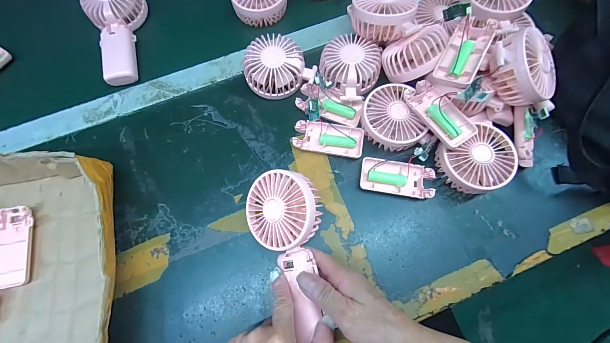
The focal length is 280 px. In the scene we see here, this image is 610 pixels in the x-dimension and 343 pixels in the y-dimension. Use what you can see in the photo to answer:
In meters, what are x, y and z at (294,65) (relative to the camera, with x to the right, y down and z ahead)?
(-0.015, -0.146, 0.388)

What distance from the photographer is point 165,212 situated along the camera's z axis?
14.32 inches

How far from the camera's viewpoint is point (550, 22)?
0.454 m

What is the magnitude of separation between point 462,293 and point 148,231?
39.0 cm

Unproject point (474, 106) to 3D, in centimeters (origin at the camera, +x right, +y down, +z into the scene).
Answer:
(21.6, -8.3, 35.9)

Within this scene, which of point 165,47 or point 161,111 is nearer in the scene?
point 161,111

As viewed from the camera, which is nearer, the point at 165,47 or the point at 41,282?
the point at 41,282

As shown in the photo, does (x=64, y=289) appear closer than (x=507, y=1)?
Yes

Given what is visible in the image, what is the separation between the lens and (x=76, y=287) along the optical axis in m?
0.330

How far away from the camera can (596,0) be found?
35.2 centimetres

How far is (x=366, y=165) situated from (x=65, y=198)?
389 millimetres

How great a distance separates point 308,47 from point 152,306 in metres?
0.409

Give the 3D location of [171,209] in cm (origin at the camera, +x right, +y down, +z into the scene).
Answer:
(-17.4, 4.9, 36.6)

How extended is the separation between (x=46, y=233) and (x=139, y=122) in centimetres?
17.8

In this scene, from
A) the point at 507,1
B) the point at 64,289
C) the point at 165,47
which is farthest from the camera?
the point at 165,47

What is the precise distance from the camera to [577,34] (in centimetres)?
37.5

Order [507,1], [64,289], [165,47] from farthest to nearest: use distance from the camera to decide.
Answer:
[165,47] → [507,1] → [64,289]

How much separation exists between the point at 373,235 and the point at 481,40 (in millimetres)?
276

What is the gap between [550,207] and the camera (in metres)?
0.365

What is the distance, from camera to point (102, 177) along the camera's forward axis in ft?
1.081

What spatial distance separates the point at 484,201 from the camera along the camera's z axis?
0.361 meters

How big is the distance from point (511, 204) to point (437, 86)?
7.04 inches

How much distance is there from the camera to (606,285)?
101.6cm
